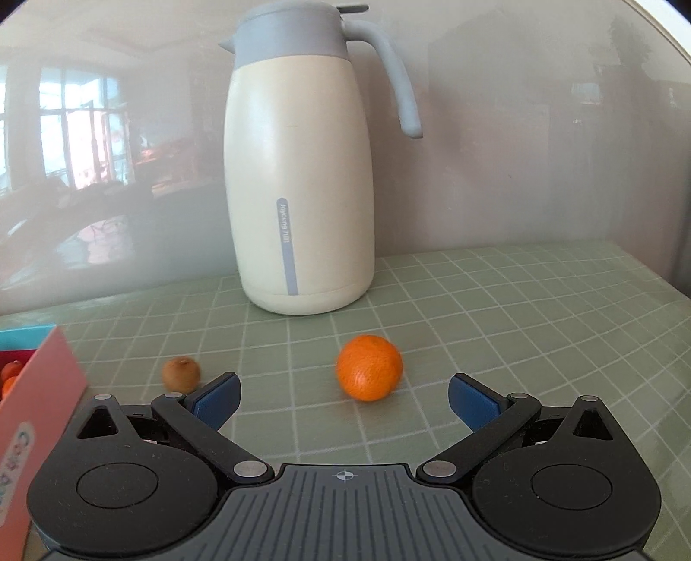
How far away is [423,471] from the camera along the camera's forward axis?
2.38 inches

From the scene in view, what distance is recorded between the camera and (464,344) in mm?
225

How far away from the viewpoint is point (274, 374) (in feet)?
0.69

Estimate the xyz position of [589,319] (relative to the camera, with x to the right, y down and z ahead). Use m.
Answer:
(0.227, 0.019, 0.237)

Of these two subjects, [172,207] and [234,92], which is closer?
[234,92]

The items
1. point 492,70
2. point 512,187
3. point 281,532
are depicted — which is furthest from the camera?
point 512,187

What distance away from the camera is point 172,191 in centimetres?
32.0

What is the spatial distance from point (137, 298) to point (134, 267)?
0.215ft

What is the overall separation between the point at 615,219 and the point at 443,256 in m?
0.40

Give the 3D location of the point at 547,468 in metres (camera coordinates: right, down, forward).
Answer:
(0.045, 0.037, 0.054)

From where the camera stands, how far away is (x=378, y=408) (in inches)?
7.10

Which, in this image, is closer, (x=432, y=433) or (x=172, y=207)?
(x=432, y=433)

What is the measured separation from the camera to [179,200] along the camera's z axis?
1.069ft

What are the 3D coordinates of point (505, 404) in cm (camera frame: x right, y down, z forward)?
(5.3, 3.5, 9.4)

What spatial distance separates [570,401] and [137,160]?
46.7cm

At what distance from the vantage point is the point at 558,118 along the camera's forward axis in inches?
13.13

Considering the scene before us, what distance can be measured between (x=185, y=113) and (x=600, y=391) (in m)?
0.46

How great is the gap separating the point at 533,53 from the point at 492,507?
1.639 feet

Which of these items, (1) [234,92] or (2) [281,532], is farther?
(1) [234,92]

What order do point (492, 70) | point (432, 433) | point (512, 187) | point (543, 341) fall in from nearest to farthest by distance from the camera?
point (432, 433)
point (543, 341)
point (492, 70)
point (512, 187)

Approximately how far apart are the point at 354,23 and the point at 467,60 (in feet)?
0.63

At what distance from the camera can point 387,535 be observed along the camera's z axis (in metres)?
0.04

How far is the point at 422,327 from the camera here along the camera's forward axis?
0.810 feet
